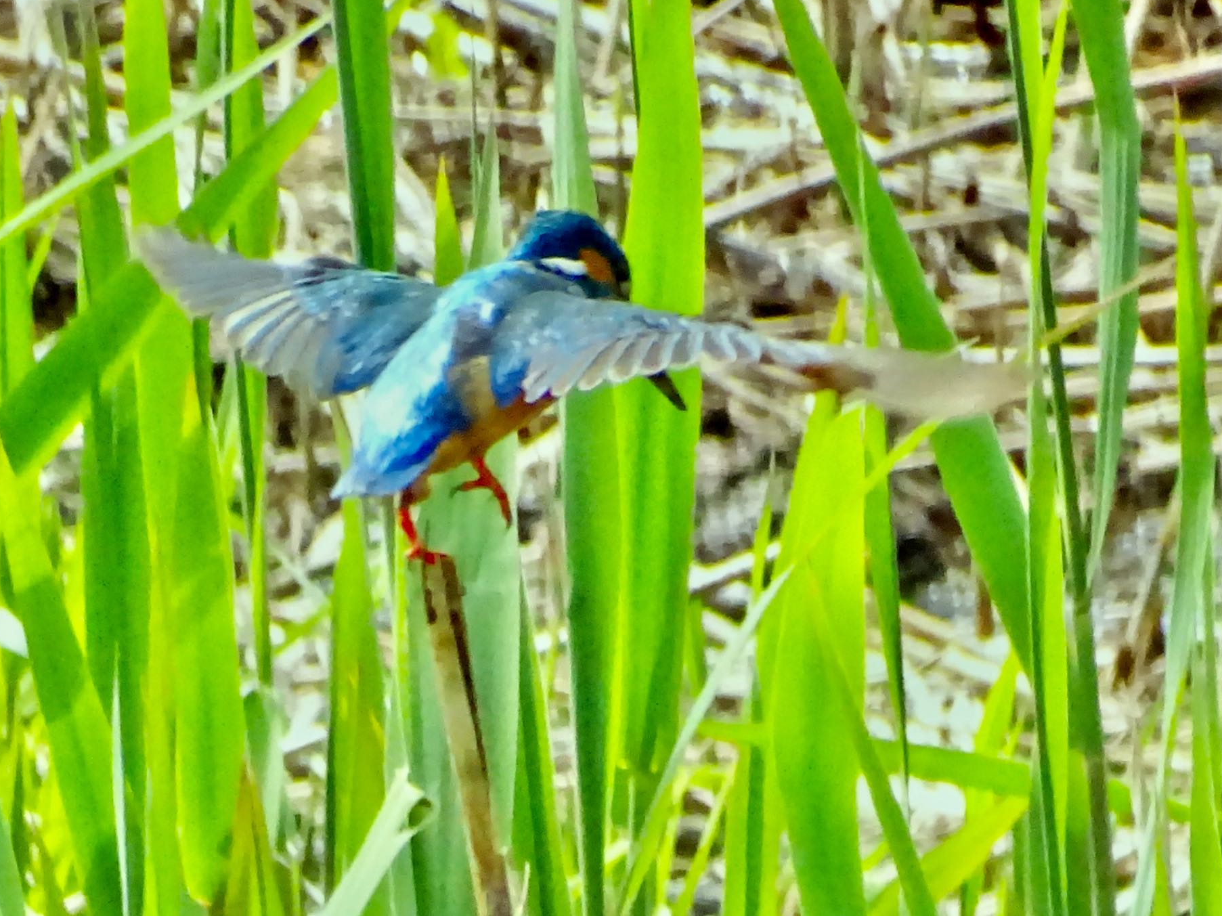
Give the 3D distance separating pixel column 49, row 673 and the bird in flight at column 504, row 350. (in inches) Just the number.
9.2
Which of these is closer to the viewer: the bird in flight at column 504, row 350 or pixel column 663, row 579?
bird in flight at column 504, row 350
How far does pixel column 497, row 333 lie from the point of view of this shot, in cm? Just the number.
68.6
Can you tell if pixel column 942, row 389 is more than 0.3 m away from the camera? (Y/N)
Y
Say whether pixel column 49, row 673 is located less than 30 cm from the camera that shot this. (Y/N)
N
